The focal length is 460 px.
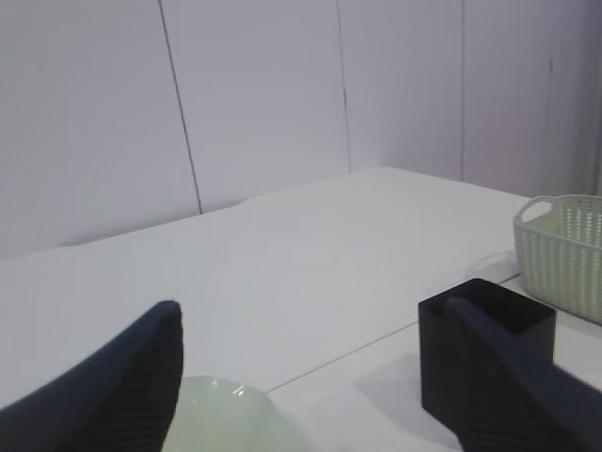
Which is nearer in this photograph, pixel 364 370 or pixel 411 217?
pixel 364 370

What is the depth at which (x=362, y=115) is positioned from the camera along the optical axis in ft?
3.617

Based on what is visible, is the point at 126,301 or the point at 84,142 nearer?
the point at 126,301

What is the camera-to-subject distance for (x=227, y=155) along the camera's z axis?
962mm

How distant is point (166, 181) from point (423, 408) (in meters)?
0.671

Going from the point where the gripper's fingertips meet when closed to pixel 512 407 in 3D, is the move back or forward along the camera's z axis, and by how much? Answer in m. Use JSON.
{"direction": "back", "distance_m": 0.038}

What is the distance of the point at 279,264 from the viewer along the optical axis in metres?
0.705

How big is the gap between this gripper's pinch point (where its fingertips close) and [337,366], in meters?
0.372

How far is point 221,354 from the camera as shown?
50.6 cm

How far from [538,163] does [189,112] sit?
115.7 cm

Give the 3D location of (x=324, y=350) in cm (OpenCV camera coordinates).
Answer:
(2.5, 15.0, 49.6)

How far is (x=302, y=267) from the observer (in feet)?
2.244

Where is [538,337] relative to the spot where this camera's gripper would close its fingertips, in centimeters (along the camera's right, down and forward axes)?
(16.9, 5.6, 21.7)

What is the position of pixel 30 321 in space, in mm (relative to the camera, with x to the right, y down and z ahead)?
(-359, 147, 620)

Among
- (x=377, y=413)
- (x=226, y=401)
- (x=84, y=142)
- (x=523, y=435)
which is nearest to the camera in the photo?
(x=523, y=435)

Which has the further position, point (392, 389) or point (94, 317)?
point (94, 317)

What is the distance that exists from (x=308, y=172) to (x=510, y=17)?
0.727 metres

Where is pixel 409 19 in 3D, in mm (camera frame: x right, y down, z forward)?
(256, -450, 1099)

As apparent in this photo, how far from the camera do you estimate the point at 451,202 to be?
88.6 centimetres

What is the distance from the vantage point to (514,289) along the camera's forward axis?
578mm

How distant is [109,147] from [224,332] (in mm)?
475

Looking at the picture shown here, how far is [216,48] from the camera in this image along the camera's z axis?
0.893m

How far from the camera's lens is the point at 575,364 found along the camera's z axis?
441mm

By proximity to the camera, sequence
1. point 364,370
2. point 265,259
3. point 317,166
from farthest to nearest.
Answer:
point 317,166
point 265,259
point 364,370

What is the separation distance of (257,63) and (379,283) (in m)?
0.544

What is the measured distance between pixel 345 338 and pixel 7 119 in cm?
65.3

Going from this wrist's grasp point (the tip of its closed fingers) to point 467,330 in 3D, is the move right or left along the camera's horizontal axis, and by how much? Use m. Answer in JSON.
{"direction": "right", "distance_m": 0.033}
